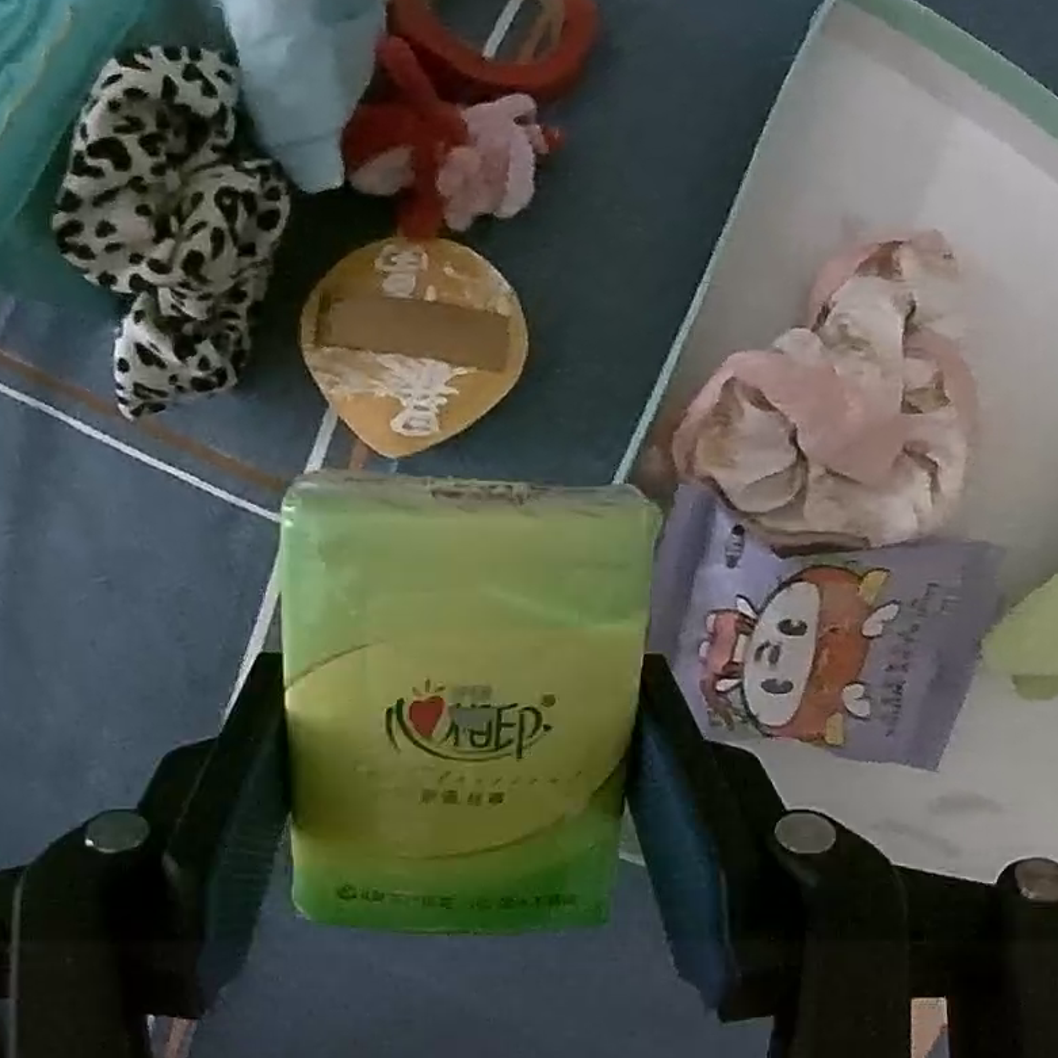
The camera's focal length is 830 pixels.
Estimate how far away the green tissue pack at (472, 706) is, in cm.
10.3
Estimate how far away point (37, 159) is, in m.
0.132
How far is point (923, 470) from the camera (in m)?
0.178
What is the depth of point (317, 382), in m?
0.190
